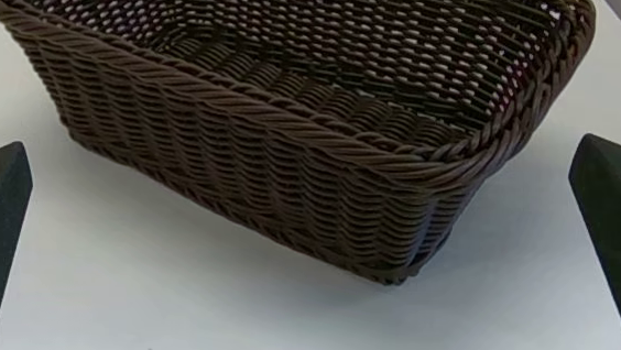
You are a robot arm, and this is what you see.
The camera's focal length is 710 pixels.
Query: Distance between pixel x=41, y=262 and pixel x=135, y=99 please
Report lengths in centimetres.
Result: Roughly 9.8 cm.
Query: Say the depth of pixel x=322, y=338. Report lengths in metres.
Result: I'd say 0.326 m.
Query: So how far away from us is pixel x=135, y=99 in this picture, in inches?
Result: It's about 13.9 in away.
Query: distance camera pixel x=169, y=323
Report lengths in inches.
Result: 13.0 in, roughly.
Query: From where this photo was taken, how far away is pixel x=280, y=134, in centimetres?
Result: Depth: 30.4 cm.
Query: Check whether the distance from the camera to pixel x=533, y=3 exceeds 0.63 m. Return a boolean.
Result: False
